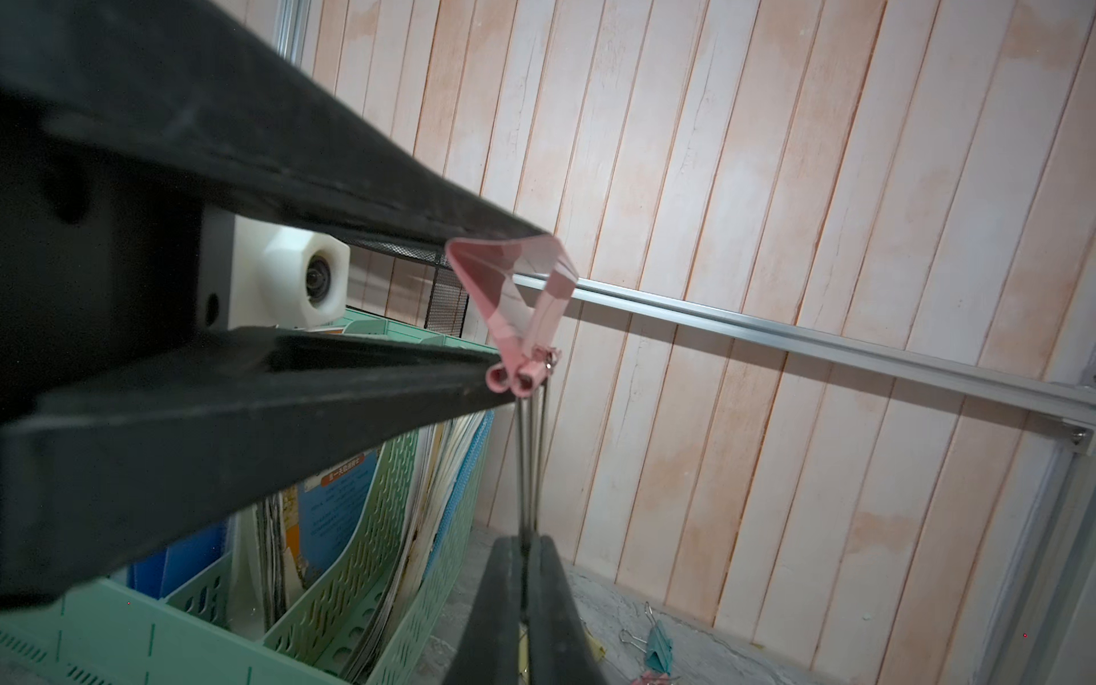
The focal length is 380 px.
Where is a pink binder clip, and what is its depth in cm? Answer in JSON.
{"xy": [485, 262], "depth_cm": 7.9}
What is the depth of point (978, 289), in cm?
44.1
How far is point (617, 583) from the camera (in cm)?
58.0
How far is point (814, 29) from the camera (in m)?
0.503
